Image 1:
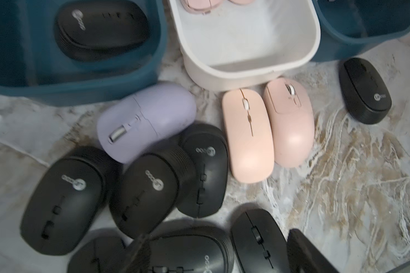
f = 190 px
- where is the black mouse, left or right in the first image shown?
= left
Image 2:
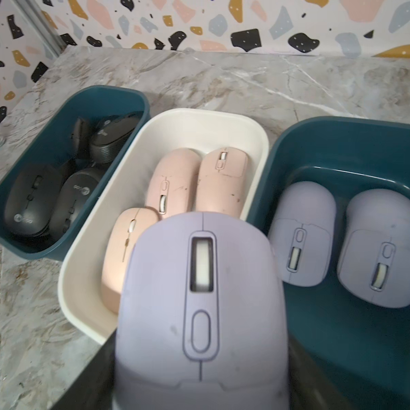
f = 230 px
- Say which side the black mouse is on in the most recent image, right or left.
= left
